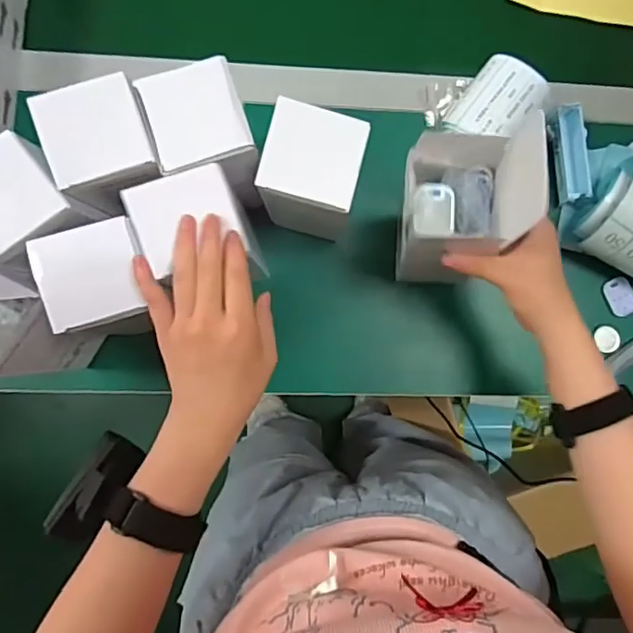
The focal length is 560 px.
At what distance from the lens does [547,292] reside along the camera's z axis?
40.9 cm

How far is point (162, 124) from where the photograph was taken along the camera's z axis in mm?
423

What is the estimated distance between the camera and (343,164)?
421 millimetres

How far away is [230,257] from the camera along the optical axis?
403 mm

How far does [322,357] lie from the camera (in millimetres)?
613

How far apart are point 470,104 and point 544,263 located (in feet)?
0.651

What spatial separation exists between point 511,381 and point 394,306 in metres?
0.146

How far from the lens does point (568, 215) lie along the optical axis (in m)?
0.568

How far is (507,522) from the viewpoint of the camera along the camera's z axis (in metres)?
0.475

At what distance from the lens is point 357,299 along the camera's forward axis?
2.001 feet

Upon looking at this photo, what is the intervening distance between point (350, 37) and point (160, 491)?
2.151 feet

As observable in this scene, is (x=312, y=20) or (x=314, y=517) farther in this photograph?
(x=312, y=20)

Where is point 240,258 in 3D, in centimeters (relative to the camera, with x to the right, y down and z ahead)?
(-5.1, -4.2, 40.5)

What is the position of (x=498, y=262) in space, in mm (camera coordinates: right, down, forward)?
(140, -41, 415)

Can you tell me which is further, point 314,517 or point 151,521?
point 314,517

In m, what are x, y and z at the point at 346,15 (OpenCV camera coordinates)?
(0.044, -0.415, 0.765)

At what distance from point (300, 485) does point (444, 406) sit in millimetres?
429

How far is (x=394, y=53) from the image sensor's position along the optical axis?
2.533ft

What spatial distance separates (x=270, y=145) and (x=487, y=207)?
0.568ft

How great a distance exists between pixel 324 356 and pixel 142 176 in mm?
273

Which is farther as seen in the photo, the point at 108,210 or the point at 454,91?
the point at 454,91

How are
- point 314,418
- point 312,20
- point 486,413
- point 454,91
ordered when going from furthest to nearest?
point 314,418 > point 486,413 > point 312,20 > point 454,91

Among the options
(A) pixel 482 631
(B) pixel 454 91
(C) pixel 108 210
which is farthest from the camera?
(B) pixel 454 91
